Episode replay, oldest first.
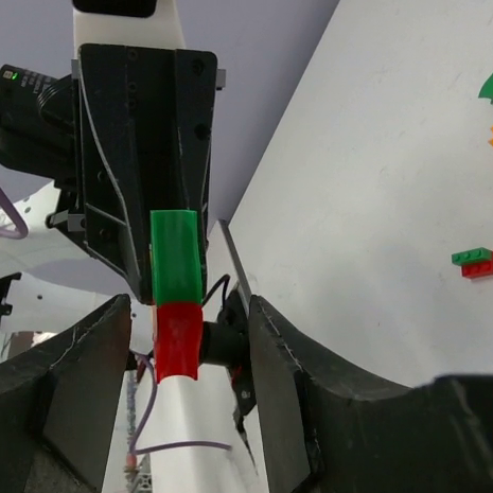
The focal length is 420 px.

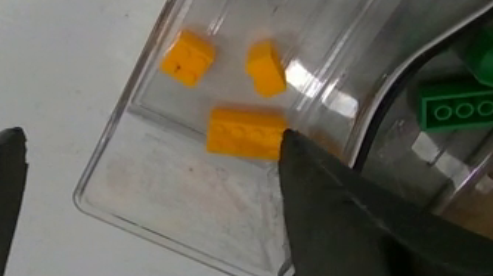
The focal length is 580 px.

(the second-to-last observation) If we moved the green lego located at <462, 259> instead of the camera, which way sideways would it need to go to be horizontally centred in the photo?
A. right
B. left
B. left
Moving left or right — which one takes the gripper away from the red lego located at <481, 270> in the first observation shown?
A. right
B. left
B. left
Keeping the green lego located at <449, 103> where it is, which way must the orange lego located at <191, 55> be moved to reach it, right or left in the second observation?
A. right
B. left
A. right
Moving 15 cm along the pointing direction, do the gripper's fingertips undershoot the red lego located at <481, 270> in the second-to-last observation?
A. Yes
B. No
B. No
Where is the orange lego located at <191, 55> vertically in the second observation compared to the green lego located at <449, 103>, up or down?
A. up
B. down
A. up
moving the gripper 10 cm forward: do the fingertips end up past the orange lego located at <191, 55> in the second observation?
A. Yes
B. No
A. Yes
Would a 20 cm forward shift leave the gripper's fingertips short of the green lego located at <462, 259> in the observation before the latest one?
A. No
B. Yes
A. No
